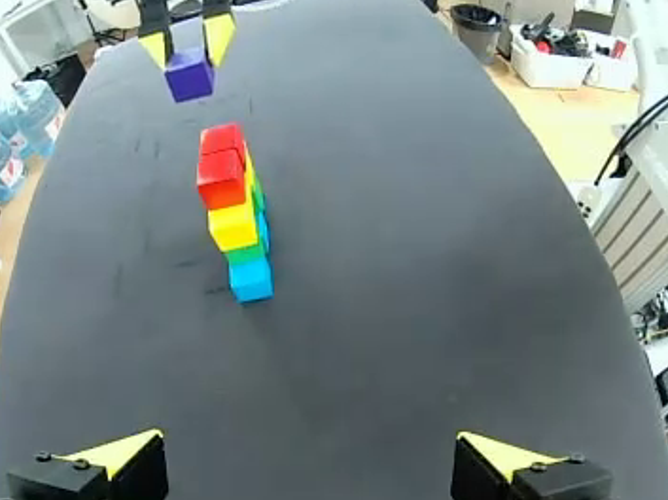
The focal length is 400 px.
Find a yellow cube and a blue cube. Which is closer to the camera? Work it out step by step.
Yellow cube: at (233, 226), depth ≈ 28.3 cm
Blue cube: at (248, 275), depth ≈ 32.9 cm
Comparison: 28.3 < 32.9
Answer: yellow cube
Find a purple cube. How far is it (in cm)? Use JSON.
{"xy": [190, 74], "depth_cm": 24.9}
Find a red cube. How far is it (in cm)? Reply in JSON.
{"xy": [220, 171], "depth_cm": 26.9}
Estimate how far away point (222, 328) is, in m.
0.344
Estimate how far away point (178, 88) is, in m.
0.256
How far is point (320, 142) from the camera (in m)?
0.435
